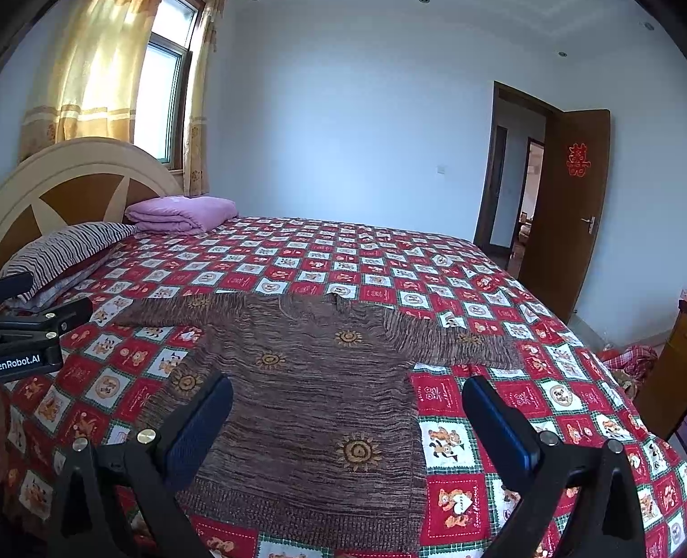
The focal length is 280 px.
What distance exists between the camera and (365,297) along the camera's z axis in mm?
706

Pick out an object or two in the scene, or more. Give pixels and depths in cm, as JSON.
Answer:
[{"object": "open brown door", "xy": [564, 203], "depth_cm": 201.8}]

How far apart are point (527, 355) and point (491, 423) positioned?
0.559 metres

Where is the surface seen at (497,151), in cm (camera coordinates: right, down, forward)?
(231.0, -197.6, 340.1)

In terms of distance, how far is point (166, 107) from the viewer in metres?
1.442

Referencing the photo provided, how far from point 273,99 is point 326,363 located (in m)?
2.415

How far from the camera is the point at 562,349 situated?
51.4cm

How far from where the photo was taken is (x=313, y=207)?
238.2 cm

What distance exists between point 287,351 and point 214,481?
0.271 m

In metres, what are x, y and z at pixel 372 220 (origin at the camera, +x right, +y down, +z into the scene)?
(0.256, -0.523, 2.431)

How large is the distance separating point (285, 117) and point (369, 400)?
2402 millimetres

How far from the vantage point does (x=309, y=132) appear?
7.055 ft

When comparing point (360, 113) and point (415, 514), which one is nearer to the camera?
point (415, 514)

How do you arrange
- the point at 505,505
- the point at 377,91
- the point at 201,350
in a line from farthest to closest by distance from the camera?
the point at 377,91
the point at 201,350
the point at 505,505

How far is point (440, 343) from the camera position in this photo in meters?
0.540

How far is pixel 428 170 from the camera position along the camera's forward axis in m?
2.271

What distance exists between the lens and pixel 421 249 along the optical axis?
3.835 ft

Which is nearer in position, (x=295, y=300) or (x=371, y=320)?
(x=371, y=320)
